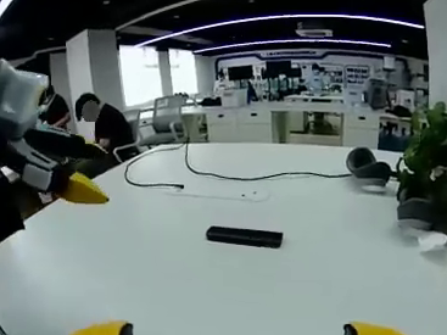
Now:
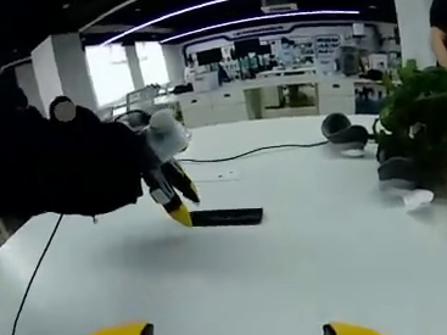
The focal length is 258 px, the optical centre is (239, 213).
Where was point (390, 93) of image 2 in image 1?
[415, 132]
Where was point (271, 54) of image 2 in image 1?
[300, 78]
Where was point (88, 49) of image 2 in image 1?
[122, 48]
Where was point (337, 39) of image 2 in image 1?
[367, 71]
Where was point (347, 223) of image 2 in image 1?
[362, 257]
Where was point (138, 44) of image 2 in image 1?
[171, 51]
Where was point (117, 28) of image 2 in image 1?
[153, 32]
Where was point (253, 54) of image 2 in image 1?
[284, 76]
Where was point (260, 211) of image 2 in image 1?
[280, 235]
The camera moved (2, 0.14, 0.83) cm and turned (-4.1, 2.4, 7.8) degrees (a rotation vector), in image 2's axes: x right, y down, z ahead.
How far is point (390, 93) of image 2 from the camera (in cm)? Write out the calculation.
Same point in image 1: (415, 132)
Lens distortion: too large to triangulate
Depth ≈ 49.5 cm
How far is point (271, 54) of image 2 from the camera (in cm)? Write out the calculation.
Same point in image 1: (300, 78)
Lens distortion: too large to triangulate
Depth ≈ 388.9 cm
